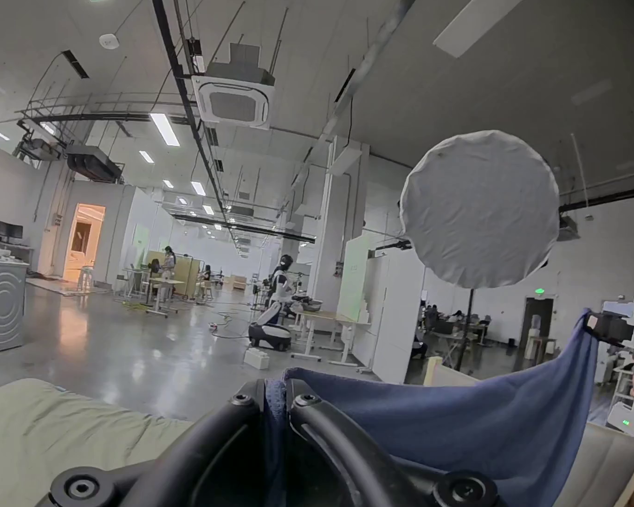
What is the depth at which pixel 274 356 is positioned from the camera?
3634 mm

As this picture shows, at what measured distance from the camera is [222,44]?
3746 millimetres

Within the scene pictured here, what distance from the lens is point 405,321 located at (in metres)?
2.982

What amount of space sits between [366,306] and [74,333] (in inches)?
172.01

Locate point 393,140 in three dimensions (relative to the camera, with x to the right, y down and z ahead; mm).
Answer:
(2044, -2903, 6369)

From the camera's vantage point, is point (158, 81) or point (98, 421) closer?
point (98, 421)

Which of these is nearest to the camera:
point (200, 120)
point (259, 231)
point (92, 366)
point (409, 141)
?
point (92, 366)

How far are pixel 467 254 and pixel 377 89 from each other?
4.849 meters

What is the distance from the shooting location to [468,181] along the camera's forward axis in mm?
1064

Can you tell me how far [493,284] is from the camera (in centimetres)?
123.6

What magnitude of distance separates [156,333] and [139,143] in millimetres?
5851

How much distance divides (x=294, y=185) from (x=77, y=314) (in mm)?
6455

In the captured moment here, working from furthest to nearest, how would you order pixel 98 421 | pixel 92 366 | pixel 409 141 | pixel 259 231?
1. pixel 259 231
2. pixel 409 141
3. pixel 92 366
4. pixel 98 421

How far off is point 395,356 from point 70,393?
3172 mm

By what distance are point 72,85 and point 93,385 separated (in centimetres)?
714.4

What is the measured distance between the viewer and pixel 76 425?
1.687ft

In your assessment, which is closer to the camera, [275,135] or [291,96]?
[291,96]

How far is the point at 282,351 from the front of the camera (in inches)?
157.22

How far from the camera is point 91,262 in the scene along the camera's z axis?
5.205 meters

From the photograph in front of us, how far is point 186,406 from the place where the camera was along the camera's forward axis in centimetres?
173.7

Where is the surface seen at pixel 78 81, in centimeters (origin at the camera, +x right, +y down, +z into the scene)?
(-549.5, -440.6, 366.8)

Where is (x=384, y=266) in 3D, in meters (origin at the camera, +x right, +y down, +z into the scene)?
(1.026, 0.196, 3.972)
